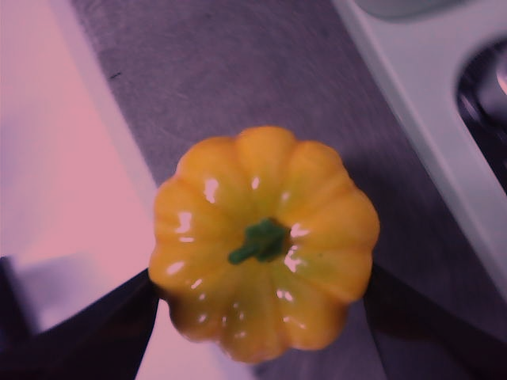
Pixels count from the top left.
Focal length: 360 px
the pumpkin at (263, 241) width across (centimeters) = 6.9
